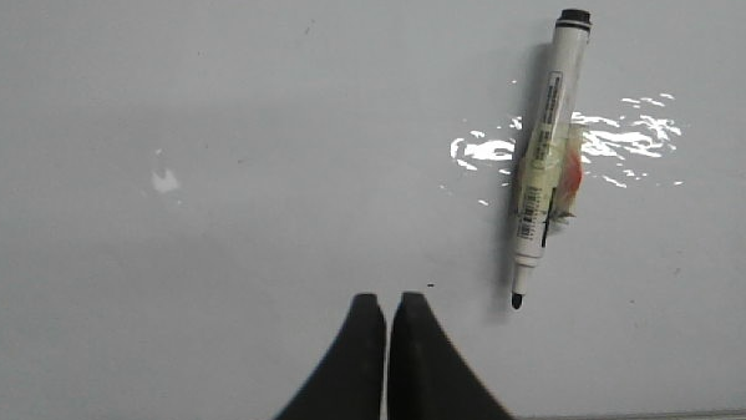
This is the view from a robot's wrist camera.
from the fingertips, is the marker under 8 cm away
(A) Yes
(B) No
(B) No

